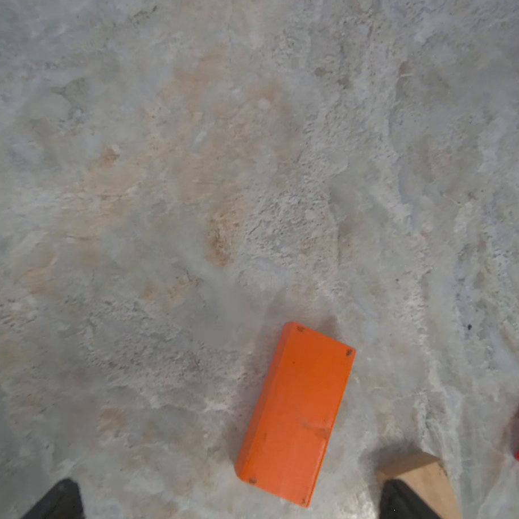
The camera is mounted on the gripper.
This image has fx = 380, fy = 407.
- Looking at the long orange block at 284,448, how wide is it? A rough figure will do.
- 31 millimeters wide.
- In this picture, how far from the camera is the long orange block at 284,448? A rough figure will do.
- The depth is 147 millimeters.
